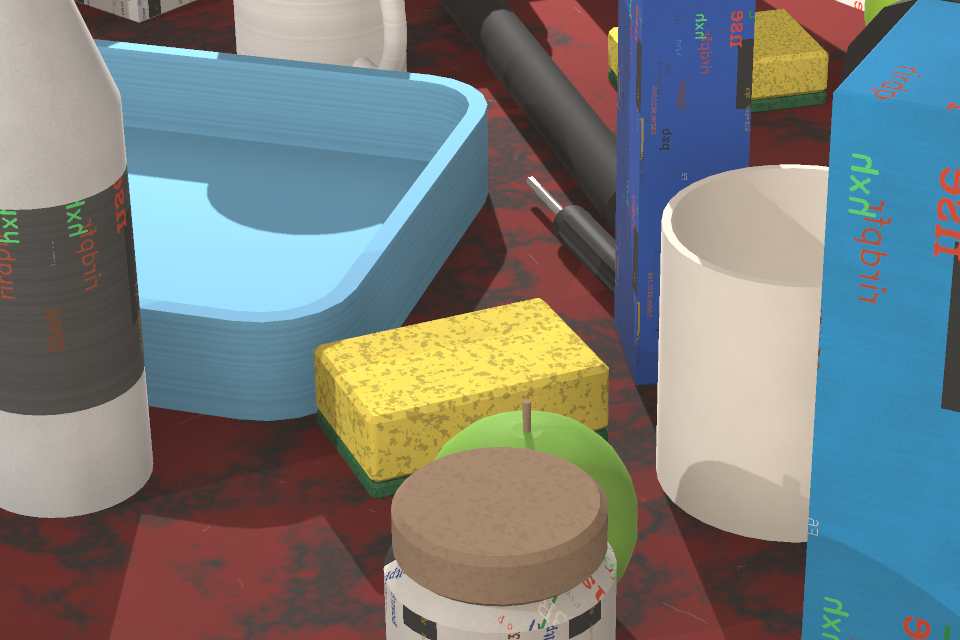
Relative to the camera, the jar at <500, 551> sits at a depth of 62 centimetres.
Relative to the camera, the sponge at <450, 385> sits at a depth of 86 centimetres.
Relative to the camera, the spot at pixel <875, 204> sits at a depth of 64 centimetres.
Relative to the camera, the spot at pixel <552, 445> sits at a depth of 76 centimetres.
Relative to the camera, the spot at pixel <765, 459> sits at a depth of 81 centimetres.
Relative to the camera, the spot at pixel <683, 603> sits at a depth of 80 centimetres.
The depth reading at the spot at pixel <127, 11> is 124 centimetres.
